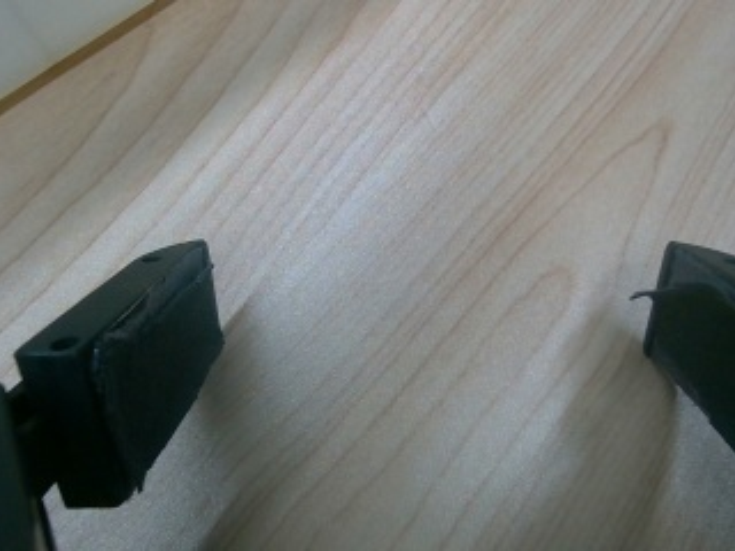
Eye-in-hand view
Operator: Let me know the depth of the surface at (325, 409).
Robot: Its depth is about 0.094 meters.
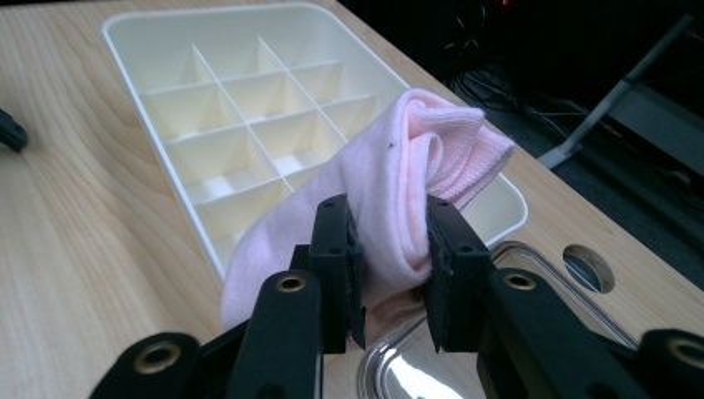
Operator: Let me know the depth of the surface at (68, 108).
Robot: Its depth is about 0.309 meters.
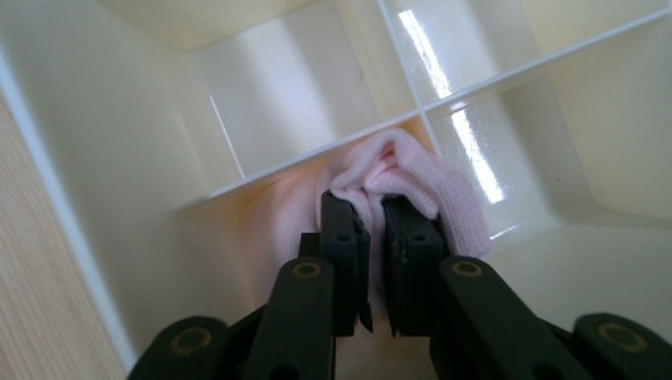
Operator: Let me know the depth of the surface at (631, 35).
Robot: Its depth is about 0.090 meters.
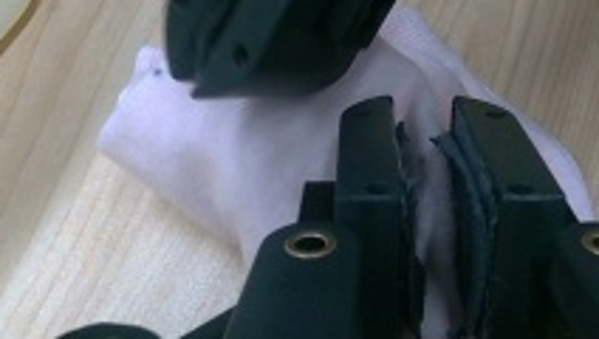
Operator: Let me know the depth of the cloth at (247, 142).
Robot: Its depth is about 0.107 meters.
